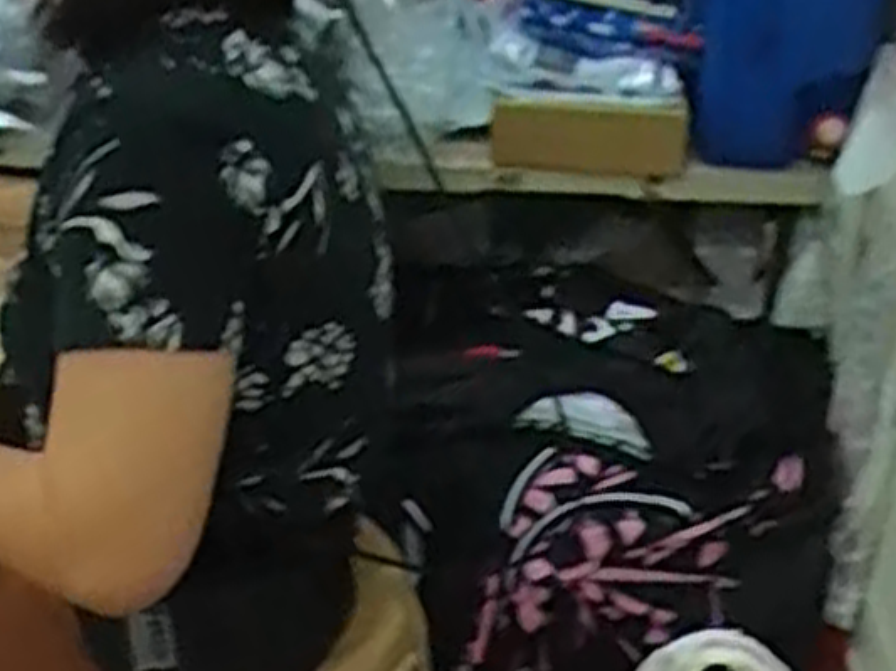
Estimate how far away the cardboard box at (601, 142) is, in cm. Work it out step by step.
Edge pixels: (491, 136), (688, 141)
Physical size ≈ 20.1 cm
Size in the image = √((688 - 491)² + (141 - 136)²) = 197 px
Focal length ≈ 1240 px
Distance = focal length · physical size / size in the image = 1240 · 20.1 / 197 = 126.5 cm
